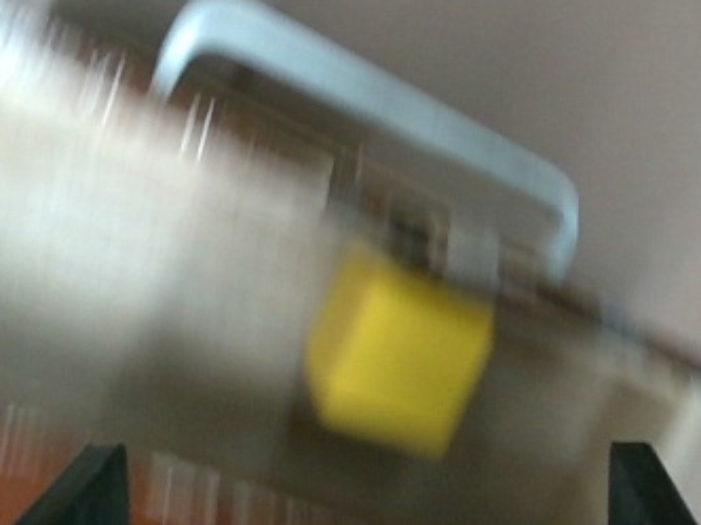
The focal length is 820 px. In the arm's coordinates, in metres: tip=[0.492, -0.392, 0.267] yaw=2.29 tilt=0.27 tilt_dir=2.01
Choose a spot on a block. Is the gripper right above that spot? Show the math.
Block: pixel (395, 357)
Spot straight below the gripper: (283, 243)
Error right in the image ~ 0.034 m
Error up in the image ~ -0.031 m
Image right, in the arm's axes = (cos(yaw), sin(yaw)) = (cos(2.29), sin(2.29)) = (-0.659, 0.752)
Image up, in the arm's axes = (-sin(yaw), cos(yaw)) = (-0.752, -0.659)
Move = error right * image right + error up * image up = 0.034 * (-0.659, 0.752) + (-0.031) * (-0.752, -0.659) = (0.001, 0.046) m
Target = tip + move = (0.492, -0.392) + (0.001, 0.046) = (0.493, -0.346) m
Distance to move = sqrt(0.001**2 + 0.046**2) = 0.046 m
Lined up (within 0.02 m)? 0.046 >= 0.02, so no
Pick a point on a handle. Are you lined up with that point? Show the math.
Handle: pixel (370, 114)
Spot straight below the gripper: (283, 243)
Error right in the image ~ 0.059 m
Error up in the image ~ 0.039 m
Image right, in the arm's axes = (cos(yaw), sin(yaw)) = (cos(2.29), sin(2.29)) = (-0.659, 0.752)
Image up, in the arm's axes = (-sin(yaw), cos(yaw)) = (-0.752, -0.659)
Move = error right * image right + error up * image up = 0.059 * (-0.659, 0.752) + 0.039 * (-0.752, -0.659) = (-0.068, 0.019) m
Target = tip + move = (0.492, -0.392) + (-0.068, 0.019) = (0.424, -0.373) m
Distance to move = sqrt((-0.068)**2 + 0.019**2) = 0.071 m
Lined up (within 0.02 m)? 0.071 >= 0.02, so no
